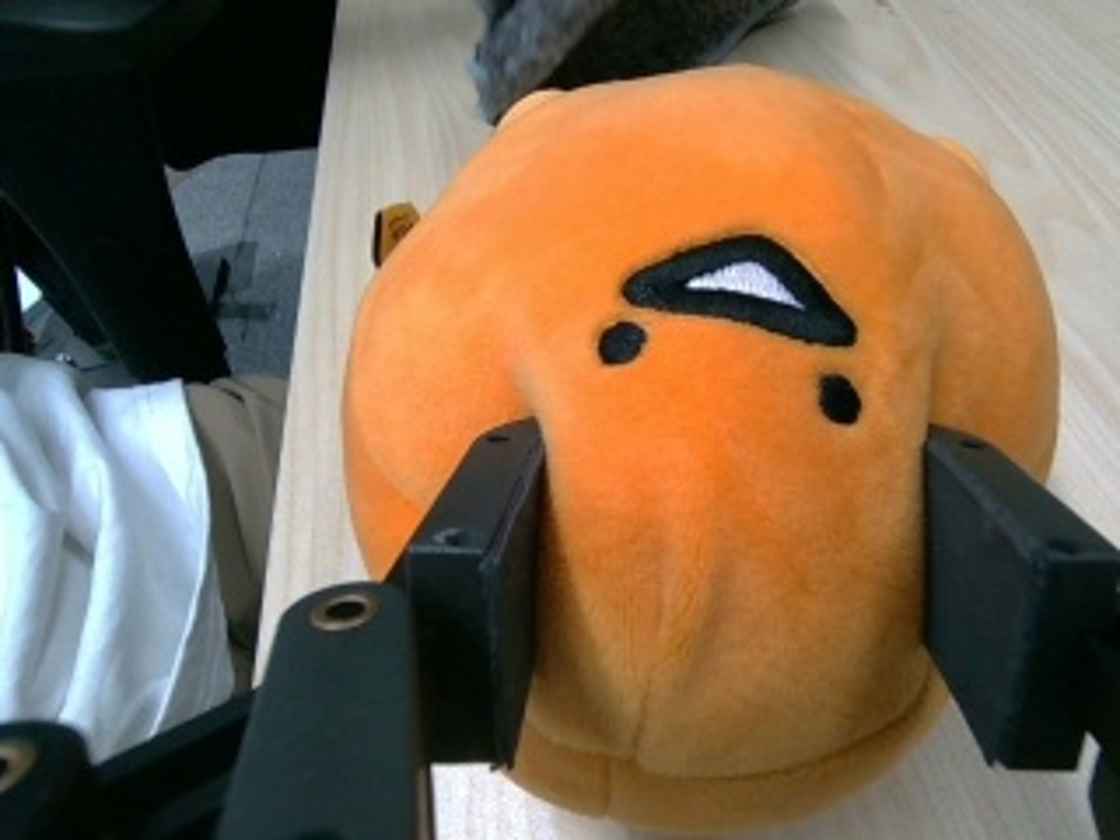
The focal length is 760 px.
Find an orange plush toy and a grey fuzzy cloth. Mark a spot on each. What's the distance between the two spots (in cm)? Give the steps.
Orange plush toy: pixel (708, 274), depth ≈ 8.5 cm
Grey fuzzy cloth: pixel (565, 43), depth ≈ 27.1 cm
Gap in the image plane ≈ 12.4 cm
Depth gap = 27.1 − 8.5 = 18.6 cm
Straight-line distance = √(gap in the image plane² + depth gap²) = √(12.4² + 18.6²) = 22.4 cm
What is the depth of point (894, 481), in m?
0.083
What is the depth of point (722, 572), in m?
0.077
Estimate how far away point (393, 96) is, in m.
0.348
